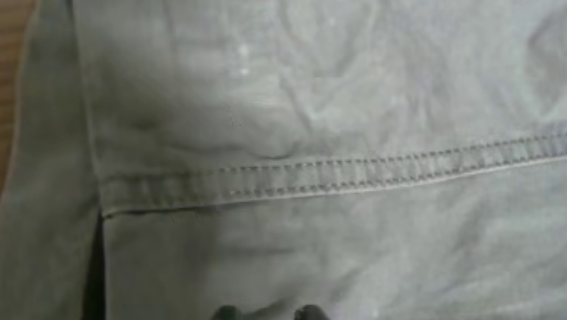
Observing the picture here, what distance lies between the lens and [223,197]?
0.500ft

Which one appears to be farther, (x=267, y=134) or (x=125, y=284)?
(x=267, y=134)

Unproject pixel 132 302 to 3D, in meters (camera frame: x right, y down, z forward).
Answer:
(-0.042, 0.040, 0.136)

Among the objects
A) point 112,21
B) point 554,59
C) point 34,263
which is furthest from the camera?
point 554,59

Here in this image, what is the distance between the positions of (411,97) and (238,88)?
6.1 cm

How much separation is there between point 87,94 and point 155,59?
0.02 meters

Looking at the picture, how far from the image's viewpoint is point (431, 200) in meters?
0.17

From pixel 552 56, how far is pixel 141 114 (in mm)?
155

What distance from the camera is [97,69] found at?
5.91 inches

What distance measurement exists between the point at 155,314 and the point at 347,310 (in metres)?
0.06

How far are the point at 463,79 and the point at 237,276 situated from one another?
0.11 meters

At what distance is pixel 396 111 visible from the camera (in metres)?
0.17

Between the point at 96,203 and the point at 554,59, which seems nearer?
the point at 96,203

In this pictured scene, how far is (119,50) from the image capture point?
0.500 ft

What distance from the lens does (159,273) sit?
0.462 ft

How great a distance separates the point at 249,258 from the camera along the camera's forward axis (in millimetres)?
148

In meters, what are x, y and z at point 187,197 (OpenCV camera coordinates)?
(-0.029, 0.012, 0.150)

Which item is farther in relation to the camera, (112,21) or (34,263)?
(112,21)

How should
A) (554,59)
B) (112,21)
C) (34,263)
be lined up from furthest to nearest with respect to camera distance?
(554,59)
(112,21)
(34,263)

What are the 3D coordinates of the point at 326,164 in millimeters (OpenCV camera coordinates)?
(14, 1, 162)

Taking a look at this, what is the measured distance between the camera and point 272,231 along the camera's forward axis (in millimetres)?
152

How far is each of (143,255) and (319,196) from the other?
57 mm

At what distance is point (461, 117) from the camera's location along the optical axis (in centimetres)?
17.7
